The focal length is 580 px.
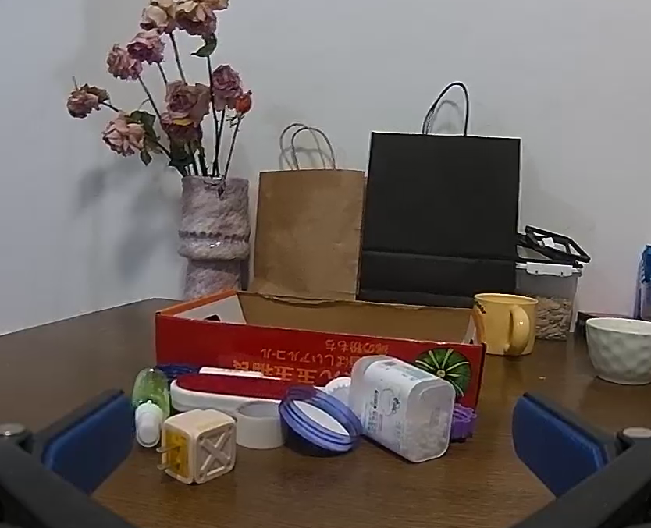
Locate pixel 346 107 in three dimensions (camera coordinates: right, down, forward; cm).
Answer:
(3.9, -29.4, 106.7)

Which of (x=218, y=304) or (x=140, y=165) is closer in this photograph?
(x=218, y=304)

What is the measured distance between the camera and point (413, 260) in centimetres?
94.7

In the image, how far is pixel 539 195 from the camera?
0.99 meters

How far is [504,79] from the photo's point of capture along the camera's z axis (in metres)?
0.99

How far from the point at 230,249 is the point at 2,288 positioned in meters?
0.70

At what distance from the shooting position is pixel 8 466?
2.91 inches

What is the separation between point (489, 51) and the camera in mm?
995

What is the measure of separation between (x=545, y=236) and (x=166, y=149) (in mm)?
691

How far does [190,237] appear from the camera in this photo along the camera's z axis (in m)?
1.03

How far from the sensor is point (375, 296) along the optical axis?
966 mm

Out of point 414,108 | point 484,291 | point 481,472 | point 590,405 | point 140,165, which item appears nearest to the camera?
point 481,472

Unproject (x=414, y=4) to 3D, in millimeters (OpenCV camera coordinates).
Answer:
(170, -494, 1021)

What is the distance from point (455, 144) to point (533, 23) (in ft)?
1.02

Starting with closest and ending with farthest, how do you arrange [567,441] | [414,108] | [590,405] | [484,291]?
1. [567,441]
2. [590,405]
3. [484,291]
4. [414,108]

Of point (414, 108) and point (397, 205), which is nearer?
point (397, 205)

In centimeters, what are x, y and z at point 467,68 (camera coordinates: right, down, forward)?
(26.1, -36.0, 100.7)

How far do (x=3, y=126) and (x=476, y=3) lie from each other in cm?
114.0

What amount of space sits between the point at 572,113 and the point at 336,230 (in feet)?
1.58

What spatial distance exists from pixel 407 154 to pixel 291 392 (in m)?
0.58

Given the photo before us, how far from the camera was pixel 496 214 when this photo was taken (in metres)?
0.91

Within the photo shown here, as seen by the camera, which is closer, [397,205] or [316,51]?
[397,205]

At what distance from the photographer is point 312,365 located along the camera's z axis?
0.55m
